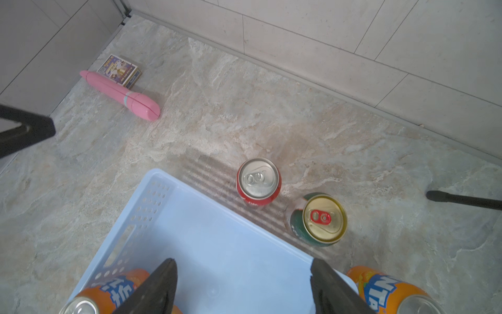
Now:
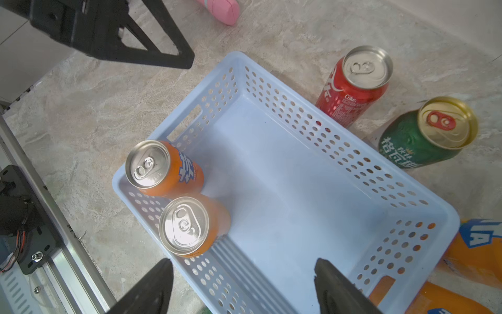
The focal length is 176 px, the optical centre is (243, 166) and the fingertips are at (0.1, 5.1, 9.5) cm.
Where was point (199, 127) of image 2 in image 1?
[139, 235]
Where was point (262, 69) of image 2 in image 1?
[179, 182]
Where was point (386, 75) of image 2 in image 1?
[275, 181]
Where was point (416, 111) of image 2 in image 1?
[303, 211]
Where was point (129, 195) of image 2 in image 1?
out of view
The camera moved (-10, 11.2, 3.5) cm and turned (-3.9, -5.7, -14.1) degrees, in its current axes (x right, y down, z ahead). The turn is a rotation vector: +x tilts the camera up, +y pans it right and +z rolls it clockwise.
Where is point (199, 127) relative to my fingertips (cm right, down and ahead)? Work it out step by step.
In image 1: (139, 235)
Lens distortion: small, but non-square pixels can throw off triangulation
Estimated depth ≈ 30.4 cm
Right of the camera ≈ -7.5 cm
Down from the camera ≈ -6.3 cm
Offset = (right, down, depth) − fingertips = (-7.5, -6.3, 30.4) − (0.1, 5.1, 9.5) = (-7.6, -11.4, 20.9) cm
Would closing now pinch that exact spot? no
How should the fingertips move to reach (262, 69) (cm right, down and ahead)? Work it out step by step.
In image 1: (179, 182)
Lens distortion: small, but non-square pixels can throw off triangulation
Estimated depth ≈ 25.5 cm
Right of the camera ≈ 2.7 cm
Down from the camera ≈ -13.1 cm
Offset = (right, down, depth) − fingertips = (2.7, -13.1, 25.5) − (0.1, 5.1, 9.5) = (2.6, -18.2, 16.0) cm
Would closing now pinch that exact spot? no
